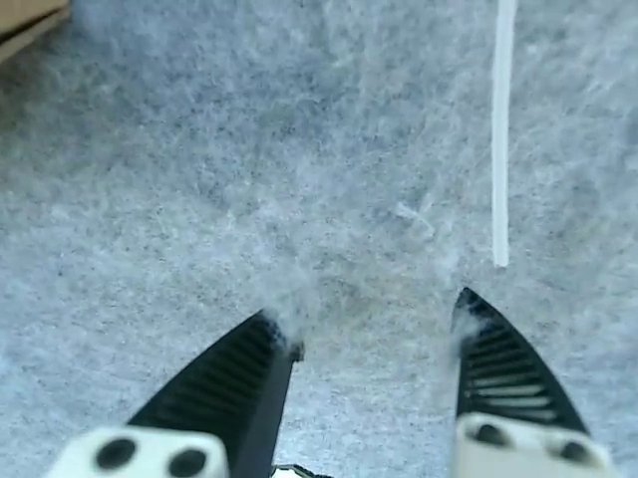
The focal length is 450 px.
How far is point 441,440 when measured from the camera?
21.5cm

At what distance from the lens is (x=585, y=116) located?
0.106 meters

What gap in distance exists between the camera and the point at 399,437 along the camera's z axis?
21.9cm

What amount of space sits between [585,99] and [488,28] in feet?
0.095

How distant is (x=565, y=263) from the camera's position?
13.6cm

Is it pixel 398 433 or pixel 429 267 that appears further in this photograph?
pixel 398 433

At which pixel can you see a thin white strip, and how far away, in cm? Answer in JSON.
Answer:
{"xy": [500, 130], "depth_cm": 11.2}

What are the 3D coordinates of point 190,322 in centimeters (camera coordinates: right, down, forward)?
(-5.1, 3.4, 18.1)

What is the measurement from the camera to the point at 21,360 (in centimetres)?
21.9

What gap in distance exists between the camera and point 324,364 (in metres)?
0.187

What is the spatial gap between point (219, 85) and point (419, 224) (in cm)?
6.8

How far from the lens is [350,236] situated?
0.141m

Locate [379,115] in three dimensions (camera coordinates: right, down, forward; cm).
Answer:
(1.5, -3.1, 11.3)

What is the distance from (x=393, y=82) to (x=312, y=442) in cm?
19.1

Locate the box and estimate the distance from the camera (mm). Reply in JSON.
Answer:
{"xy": [30, 20], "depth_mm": 91}

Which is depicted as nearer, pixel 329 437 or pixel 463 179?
pixel 463 179

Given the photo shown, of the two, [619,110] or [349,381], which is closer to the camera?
[619,110]

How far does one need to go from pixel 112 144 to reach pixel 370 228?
0.261ft

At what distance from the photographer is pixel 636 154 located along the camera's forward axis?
0.363ft
